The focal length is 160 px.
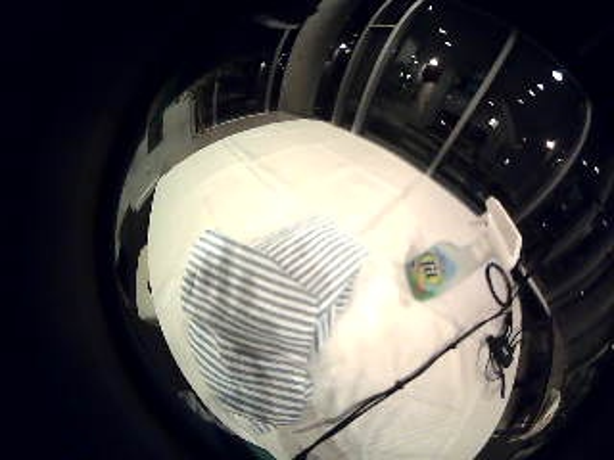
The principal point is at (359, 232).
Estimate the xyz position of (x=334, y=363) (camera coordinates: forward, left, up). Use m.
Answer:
(0.157, 0.033, -0.173)

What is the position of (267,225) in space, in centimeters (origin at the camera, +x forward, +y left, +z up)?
(24.9, 16.4, 1.2)

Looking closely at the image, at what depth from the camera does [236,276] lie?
5.37 inches

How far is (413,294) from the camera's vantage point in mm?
254

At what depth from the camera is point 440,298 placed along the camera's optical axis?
0.891 feet

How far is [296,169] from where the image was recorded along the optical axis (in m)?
0.386

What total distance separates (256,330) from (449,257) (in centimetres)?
24.9

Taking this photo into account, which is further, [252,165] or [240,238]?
[252,165]

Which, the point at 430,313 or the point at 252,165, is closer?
the point at 430,313

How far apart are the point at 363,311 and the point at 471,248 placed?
0.174m

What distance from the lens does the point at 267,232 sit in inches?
9.43

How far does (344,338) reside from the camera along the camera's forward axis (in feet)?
0.604

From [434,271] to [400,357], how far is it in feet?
0.468

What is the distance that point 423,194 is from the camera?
0.514m

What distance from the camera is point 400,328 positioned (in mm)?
214

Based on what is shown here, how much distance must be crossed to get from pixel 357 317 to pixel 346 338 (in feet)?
0.120

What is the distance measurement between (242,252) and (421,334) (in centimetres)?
29.1

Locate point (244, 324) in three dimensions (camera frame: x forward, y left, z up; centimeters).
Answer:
(12.0, 12.5, -10.1)

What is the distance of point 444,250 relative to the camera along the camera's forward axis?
194 mm

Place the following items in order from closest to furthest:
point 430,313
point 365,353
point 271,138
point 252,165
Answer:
point 365,353
point 430,313
point 252,165
point 271,138

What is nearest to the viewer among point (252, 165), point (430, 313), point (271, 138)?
point (430, 313)

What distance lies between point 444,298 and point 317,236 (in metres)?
0.274

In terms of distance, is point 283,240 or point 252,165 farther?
point 252,165
